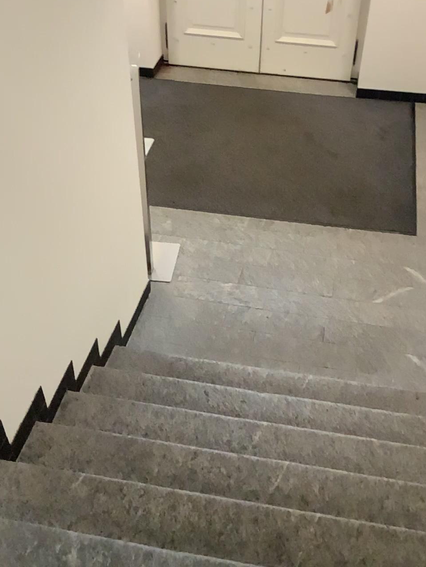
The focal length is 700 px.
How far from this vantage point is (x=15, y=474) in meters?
2.50

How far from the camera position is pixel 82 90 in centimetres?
293

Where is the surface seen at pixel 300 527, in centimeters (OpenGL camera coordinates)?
(29, -81, -232)

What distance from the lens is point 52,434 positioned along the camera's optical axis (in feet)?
9.26

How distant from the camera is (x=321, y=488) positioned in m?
2.60

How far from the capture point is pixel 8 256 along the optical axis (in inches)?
96.8

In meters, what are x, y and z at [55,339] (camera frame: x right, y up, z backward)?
(-0.67, -0.24, -3.01)

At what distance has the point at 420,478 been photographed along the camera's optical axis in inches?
107

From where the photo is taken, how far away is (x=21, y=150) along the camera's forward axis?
2449 mm

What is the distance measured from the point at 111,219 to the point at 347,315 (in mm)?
1589

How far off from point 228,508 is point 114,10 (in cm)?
212

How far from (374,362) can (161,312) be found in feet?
4.22

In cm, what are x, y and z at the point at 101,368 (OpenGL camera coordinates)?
(-55, -43, -353)

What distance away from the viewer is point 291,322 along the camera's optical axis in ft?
13.8

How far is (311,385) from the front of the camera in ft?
11.8
